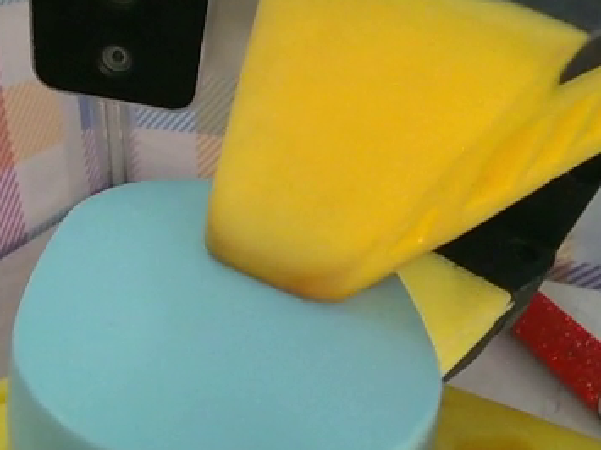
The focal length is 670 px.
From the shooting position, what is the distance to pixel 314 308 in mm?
69

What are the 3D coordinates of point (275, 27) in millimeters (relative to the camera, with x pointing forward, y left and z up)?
(66, 3, 20)

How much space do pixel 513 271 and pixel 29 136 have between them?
70.1 cm

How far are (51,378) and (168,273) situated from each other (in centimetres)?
1.7

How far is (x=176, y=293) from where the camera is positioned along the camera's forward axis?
2.49 inches

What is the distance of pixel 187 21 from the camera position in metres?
0.144

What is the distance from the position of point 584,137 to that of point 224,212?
4.5 centimetres

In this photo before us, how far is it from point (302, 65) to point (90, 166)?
0.840 metres

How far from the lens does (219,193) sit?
0.070m

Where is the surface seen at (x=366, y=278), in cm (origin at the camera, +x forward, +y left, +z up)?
(6.9, -0.6, -0.5)

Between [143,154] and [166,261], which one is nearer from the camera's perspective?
[166,261]

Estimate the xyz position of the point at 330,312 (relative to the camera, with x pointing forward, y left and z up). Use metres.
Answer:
(0.069, -0.003, -0.009)

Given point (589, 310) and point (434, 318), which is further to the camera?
point (589, 310)

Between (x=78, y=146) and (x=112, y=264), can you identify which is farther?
(x=78, y=146)

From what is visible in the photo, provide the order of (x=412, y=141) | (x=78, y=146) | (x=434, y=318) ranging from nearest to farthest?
(x=412, y=141) → (x=434, y=318) → (x=78, y=146)

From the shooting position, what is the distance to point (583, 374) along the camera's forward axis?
0.497 metres

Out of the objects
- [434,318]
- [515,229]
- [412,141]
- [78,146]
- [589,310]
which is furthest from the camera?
[78,146]

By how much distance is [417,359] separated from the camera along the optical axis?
6.5cm

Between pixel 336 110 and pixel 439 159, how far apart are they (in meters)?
0.011

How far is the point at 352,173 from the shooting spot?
0.066 meters

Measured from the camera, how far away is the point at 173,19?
0.471 ft

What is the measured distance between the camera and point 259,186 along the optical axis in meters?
0.068
